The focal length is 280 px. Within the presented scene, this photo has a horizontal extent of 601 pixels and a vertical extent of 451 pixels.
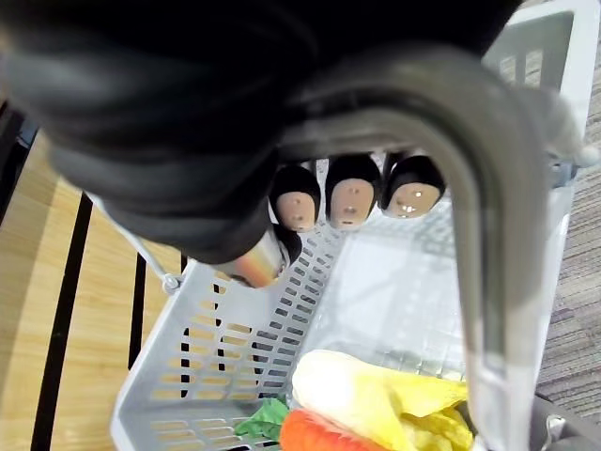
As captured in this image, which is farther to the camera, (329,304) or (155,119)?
(329,304)

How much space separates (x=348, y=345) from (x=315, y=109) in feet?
1.094

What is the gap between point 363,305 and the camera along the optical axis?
0.355 m

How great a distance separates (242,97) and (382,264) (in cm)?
34.1

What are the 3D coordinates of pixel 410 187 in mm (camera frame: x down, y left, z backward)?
(-15, -37, -89)

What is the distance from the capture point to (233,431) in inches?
10.62

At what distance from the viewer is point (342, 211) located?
0.327 feet

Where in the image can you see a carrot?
(320, 433)

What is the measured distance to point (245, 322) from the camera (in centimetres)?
31.0

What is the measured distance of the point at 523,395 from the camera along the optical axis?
0.229 feet

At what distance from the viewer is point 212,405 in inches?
11.47

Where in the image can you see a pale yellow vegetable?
(377, 399)

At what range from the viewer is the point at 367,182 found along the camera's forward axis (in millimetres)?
89

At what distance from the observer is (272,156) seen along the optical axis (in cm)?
6.7

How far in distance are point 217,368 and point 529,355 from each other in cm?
28.7

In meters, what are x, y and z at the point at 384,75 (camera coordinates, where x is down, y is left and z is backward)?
(-0.030, -0.017, -0.054)

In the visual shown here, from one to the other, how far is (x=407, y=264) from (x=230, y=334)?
22.2 cm

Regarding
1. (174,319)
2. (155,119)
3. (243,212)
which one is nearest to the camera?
(155,119)

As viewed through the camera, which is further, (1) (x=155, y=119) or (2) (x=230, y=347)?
(2) (x=230, y=347)
